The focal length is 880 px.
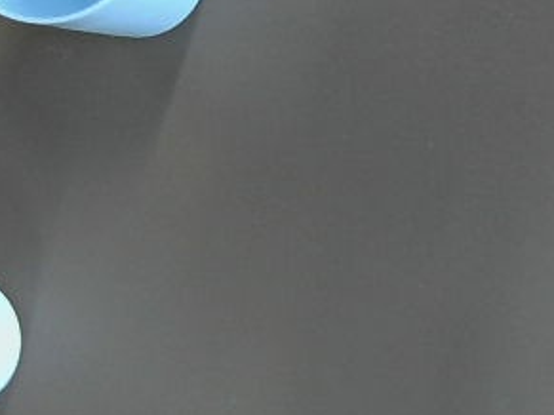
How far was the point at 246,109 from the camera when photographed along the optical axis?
36.6cm

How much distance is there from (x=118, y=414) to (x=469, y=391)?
14.7cm

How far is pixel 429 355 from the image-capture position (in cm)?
34.8

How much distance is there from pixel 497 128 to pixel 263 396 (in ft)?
0.47

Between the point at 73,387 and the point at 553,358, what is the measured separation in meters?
0.20

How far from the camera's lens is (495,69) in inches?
13.44

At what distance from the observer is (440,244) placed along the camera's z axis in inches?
13.66

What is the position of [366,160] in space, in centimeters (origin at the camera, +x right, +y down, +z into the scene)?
(3.6, -1.9, 35.4)

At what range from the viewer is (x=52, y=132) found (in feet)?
1.27

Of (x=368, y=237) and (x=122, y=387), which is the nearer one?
(x=368, y=237)

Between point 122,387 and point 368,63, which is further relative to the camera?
point 122,387

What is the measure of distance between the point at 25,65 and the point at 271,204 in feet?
0.41

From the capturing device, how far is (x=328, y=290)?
0.36m

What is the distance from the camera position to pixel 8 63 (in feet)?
1.28

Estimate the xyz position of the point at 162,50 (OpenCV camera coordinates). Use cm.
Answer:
(-4.8, -6.6, 37.5)

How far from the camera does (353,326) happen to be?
0.36 meters

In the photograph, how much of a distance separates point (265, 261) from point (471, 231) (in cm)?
8.5

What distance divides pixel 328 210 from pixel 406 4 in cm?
8.9

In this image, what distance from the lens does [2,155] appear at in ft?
1.28

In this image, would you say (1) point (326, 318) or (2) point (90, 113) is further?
(2) point (90, 113)

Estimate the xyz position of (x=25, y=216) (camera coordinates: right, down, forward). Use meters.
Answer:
(-0.107, 0.004, 0.389)
